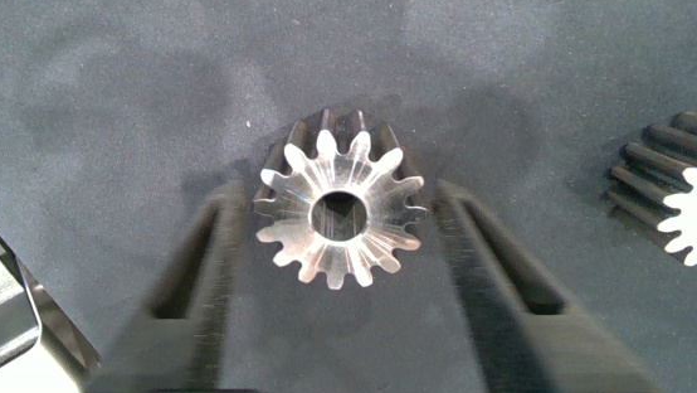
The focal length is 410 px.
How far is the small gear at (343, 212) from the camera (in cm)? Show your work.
Actual size ≈ 4.2 cm
Edge pixels: (297, 145), (381, 267)
Size in pixels = √((381 - 297)² + (267 - 145)²) = 148 px
Depth = focal length · actual size / size in pixels = 410 · 4.2 / 148 = 11.6 cm
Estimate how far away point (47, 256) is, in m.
0.167
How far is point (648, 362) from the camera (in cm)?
16.6
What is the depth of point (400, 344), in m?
0.172
